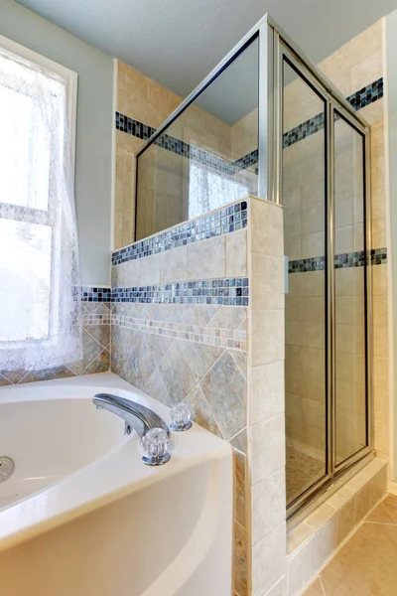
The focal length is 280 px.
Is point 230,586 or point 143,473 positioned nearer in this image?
point 143,473

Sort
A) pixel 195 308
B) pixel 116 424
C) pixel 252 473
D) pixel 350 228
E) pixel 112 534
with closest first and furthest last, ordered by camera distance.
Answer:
pixel 112 534, pixel 252 473, pixel 195 308, pixel 116 424, pixel 350 228

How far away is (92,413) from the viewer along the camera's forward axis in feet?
3.85

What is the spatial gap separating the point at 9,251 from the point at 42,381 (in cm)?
64

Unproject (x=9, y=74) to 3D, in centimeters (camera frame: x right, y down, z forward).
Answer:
(-86, -102, 125)

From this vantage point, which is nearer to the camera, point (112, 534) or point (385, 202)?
point (112, 534)

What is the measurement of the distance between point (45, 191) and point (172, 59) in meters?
1.12

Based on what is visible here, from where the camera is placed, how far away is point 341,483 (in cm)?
114

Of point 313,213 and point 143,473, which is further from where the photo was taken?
point 313,213

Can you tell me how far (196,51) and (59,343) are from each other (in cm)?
178

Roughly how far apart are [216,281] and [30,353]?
965mm

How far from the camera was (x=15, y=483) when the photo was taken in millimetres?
1076

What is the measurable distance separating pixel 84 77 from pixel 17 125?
1.84 feet

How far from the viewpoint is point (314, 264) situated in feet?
4.01

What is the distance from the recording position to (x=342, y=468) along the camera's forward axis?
1218 mm

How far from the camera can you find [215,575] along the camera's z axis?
2.23 ft

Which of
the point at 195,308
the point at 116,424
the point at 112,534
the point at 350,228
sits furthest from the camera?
the point at 350,228

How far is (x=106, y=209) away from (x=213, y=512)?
1493 mm

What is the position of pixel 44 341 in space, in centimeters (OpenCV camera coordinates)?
(-72, 20, 129)

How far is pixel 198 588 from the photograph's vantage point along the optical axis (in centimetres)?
63

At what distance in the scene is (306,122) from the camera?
1168 mm

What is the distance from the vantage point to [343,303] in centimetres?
133

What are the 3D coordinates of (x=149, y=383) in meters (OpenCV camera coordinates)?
(-0.21, 0.37, 1.18)
